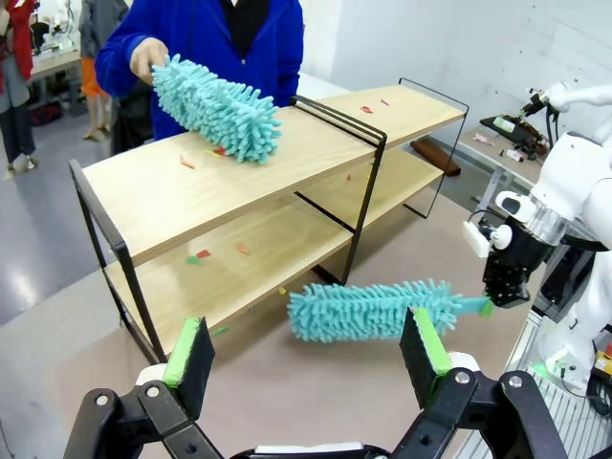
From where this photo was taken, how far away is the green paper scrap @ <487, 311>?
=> 54.6cm.
